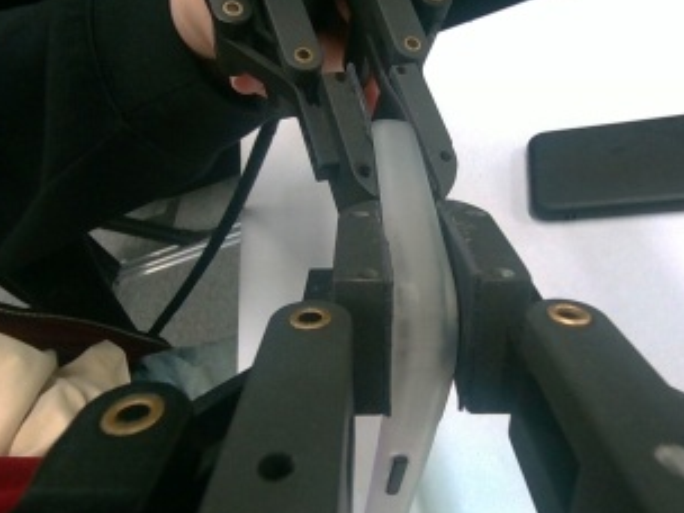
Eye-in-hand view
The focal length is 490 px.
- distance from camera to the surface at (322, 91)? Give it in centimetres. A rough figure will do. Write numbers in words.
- twelve centimetres
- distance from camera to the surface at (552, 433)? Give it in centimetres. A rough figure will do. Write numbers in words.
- six centimetres
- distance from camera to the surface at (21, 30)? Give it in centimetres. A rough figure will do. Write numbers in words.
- twenty-six centimetres
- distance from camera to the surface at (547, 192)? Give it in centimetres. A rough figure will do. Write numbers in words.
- thirty centimetres
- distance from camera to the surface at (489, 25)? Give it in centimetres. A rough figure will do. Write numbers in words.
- forty-seven centimetres
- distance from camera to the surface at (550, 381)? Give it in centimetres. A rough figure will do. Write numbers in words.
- six centimetres
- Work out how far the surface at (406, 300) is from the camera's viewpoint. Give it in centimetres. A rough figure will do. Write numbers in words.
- eight centimetres
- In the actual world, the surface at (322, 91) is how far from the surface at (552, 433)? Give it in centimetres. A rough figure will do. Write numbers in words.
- nine centimetres
